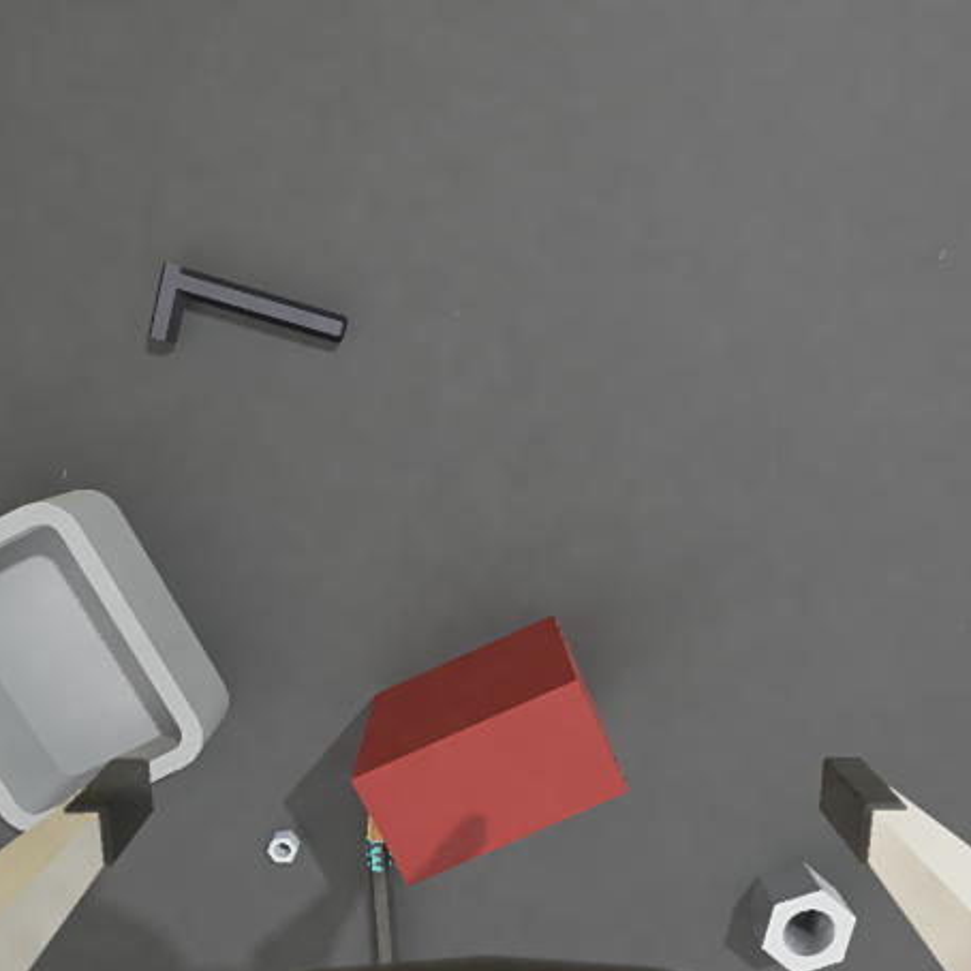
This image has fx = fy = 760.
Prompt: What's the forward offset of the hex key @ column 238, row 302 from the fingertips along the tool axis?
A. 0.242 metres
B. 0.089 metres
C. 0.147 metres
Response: C.

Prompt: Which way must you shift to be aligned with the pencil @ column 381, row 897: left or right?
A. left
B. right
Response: A.

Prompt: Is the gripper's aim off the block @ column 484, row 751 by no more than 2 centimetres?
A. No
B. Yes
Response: A.

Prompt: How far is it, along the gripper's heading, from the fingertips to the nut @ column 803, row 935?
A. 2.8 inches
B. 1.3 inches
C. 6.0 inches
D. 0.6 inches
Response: C.

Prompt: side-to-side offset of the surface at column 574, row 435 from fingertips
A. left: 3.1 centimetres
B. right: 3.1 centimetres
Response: B.

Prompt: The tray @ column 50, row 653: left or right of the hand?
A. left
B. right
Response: A.

